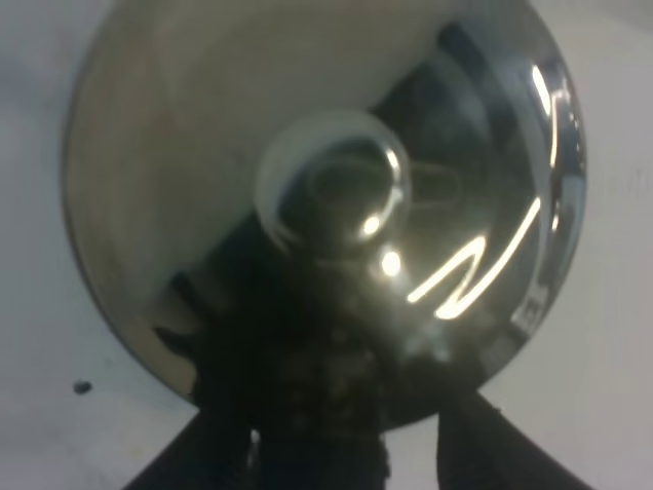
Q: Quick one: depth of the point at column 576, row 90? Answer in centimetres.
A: 18.8 cm
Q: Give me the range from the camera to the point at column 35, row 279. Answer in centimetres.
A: 18.2 cm
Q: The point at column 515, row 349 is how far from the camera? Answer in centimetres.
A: 19.0 cm
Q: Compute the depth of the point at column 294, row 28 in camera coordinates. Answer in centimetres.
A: 17.3 cm
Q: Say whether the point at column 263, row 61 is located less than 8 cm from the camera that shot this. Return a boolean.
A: false
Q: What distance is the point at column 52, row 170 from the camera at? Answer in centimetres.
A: 18.1 cm
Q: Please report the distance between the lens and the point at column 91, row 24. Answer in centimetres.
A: 18.0 cm
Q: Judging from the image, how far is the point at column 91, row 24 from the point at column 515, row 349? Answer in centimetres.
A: 15.6 cm
